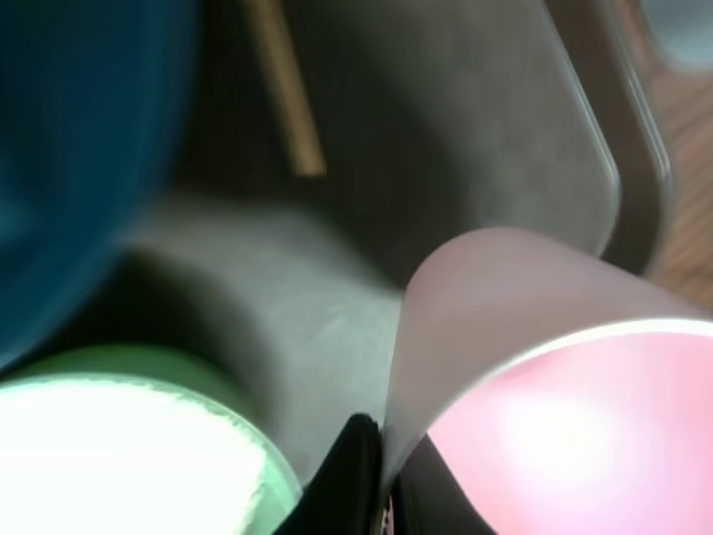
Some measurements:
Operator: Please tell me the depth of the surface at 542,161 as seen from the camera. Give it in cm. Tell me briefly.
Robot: The surface at 542,161 sits 18.3 centimeters from the camera.
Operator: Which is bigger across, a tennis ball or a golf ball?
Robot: A tennis ball
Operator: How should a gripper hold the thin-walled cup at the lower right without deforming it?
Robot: Pinch its wall near the rim gently, using only enough force to keep it from slipping.
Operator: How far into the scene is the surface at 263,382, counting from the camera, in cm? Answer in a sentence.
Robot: Looking through the camera, the surface at 263,382 is about 18.3 centimeters away.
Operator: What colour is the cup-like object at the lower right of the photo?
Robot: It is pink.
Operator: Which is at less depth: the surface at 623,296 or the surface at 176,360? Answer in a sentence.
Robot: Looking at the surface at 623,296 and the surface at 176,360, what sits nearer the lens is the surface at 623,296.
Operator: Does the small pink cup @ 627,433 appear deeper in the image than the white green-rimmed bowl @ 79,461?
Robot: No
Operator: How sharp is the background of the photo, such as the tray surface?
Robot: Blurry and out of focus
